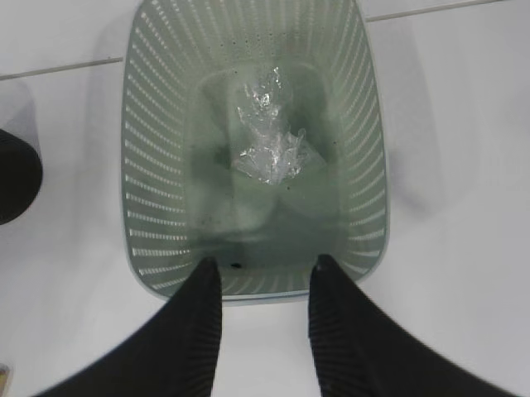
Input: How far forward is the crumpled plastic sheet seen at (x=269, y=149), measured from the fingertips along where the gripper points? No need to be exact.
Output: 17 cm
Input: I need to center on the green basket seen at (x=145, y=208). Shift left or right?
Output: left
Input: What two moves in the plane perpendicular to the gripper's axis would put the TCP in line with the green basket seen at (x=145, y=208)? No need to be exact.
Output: 7 cm to the left, then 5 cm down
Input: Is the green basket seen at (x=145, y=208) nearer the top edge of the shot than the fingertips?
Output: yes
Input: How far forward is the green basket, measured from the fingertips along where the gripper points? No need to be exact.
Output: 13 cm
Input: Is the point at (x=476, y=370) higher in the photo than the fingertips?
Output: no
